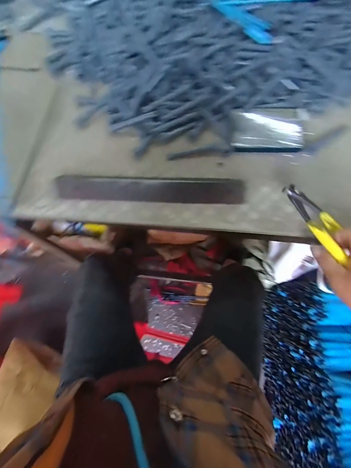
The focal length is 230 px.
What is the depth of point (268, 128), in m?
0.419
